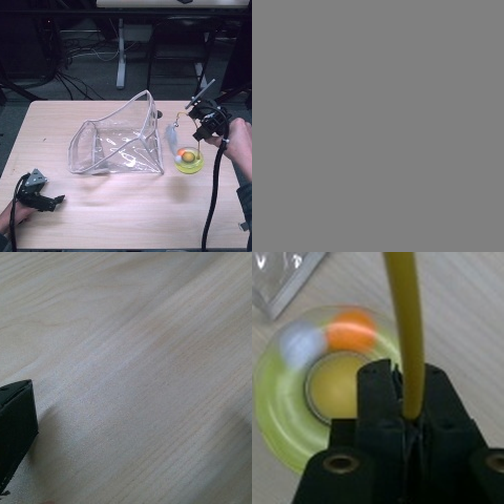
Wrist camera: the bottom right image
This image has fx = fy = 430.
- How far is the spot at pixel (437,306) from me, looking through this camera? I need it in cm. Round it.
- The z-distance from the camera to the spot at pixel (437,306) is 33 cm.
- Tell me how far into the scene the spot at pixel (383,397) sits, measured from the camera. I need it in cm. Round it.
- The camera depth at the spot at pixel (383,397) is 9 cm.
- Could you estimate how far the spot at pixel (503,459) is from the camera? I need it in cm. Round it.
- The spot at pixel (503,459) appears at a camera distance of 7 cm.
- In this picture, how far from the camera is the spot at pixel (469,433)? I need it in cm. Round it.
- The spot at pixel (469,433) appears at a camera distance of 8 cm.
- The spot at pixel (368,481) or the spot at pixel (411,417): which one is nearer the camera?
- Of the two, the spot at pixel (368,481) and the spot at pixel (411,417), the one nearest the camera is the spot at pixel (368,481).
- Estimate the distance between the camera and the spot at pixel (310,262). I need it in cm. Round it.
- The estimated depth of the spot at pixel (310,262) from the camera is 31 cm.
